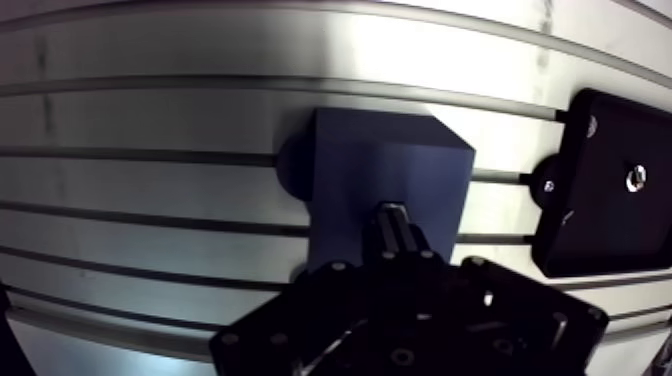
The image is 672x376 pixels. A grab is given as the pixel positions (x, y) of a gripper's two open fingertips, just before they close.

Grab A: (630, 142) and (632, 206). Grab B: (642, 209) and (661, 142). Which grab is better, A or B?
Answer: A

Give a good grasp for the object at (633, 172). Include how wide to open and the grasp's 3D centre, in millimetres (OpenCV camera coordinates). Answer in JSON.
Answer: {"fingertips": [[628, 206], [636, 143]], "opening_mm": 59, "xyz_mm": [261, -13, 244]}

